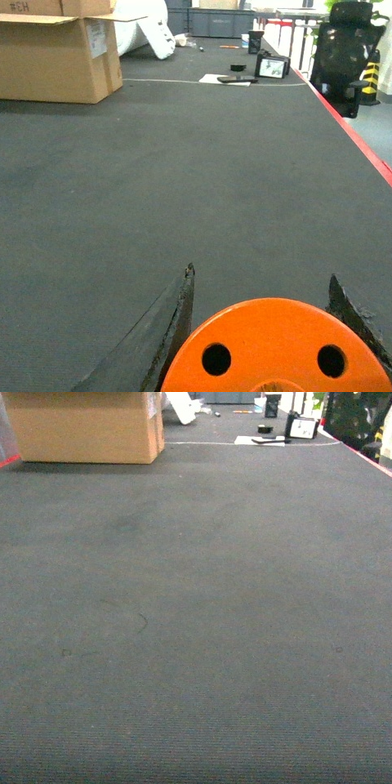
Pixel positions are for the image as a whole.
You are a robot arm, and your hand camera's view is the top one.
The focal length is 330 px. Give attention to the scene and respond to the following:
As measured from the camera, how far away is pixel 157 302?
4.29 inches

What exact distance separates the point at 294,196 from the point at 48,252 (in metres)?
0.427

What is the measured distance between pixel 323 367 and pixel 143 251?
1.423ft

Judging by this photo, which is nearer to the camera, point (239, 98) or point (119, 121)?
point (119, 121)

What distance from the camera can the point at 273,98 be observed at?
1.182 meters

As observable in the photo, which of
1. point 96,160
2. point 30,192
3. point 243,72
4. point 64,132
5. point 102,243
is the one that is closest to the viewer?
point 102,243

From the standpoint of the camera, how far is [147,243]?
1.630 feet

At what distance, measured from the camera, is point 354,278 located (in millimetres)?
428

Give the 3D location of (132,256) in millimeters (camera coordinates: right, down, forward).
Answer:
(-89, 86, 473)

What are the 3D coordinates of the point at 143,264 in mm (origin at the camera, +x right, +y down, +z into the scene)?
(-72, 95, 457)

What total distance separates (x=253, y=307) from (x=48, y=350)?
0.353 m

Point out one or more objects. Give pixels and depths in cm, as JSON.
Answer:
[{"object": "orange cap", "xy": [279, 347], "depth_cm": 6.3}]

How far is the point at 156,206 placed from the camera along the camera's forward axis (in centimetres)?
58.4

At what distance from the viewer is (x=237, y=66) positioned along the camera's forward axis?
1.604 m

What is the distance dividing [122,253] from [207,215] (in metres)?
0.158

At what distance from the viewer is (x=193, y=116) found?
101.6 cm

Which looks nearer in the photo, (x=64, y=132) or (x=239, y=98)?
(x=64, y=132)

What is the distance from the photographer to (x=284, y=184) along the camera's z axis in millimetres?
655
